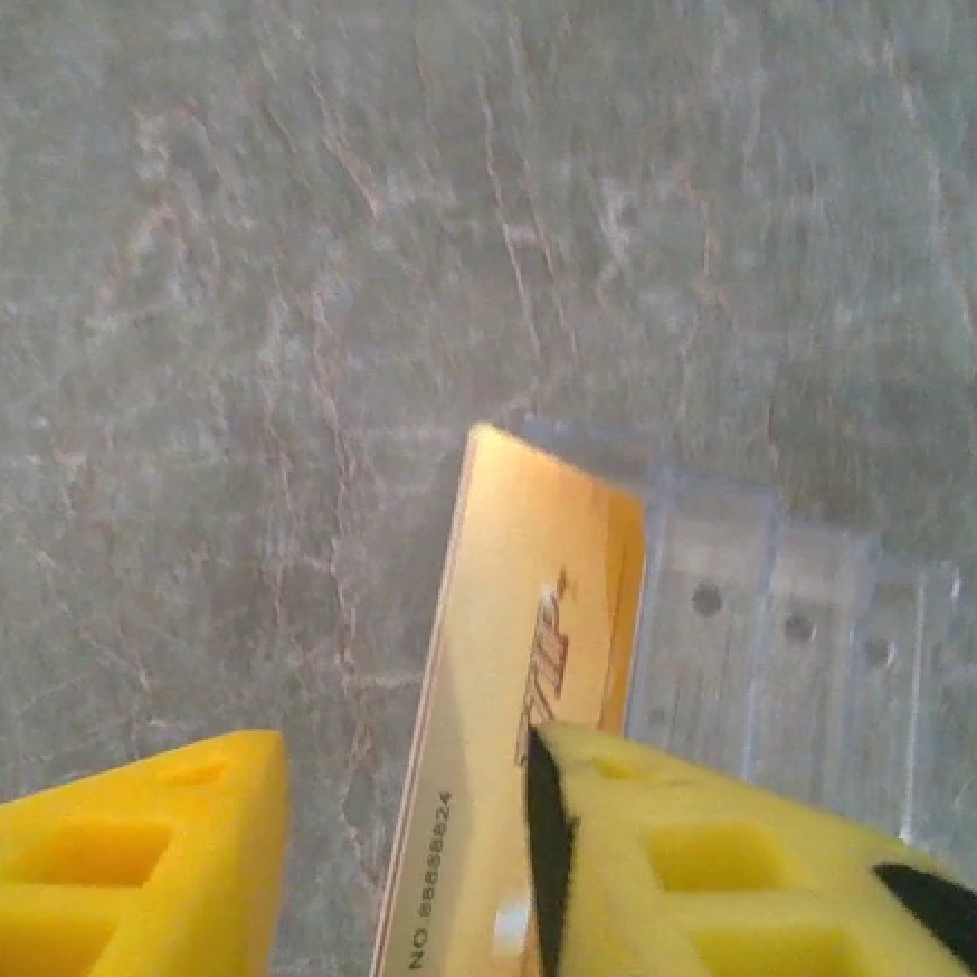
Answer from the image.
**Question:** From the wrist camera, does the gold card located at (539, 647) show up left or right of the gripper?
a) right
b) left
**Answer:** a)

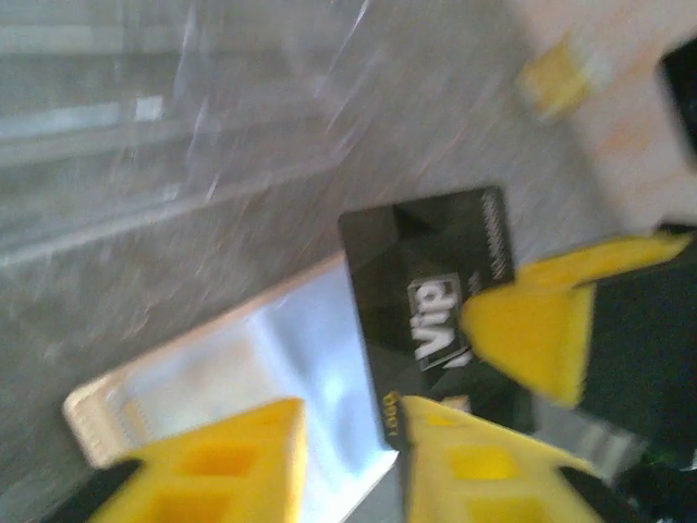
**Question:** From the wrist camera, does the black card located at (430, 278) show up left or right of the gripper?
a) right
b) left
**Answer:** a)

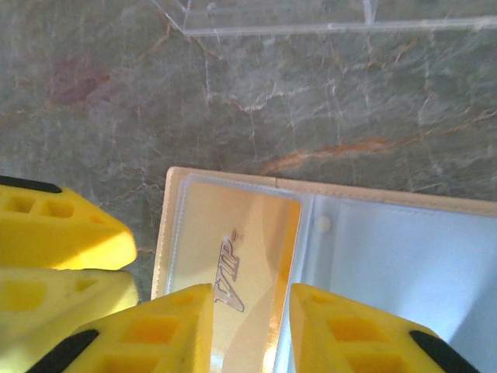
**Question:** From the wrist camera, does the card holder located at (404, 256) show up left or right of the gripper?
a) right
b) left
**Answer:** a)

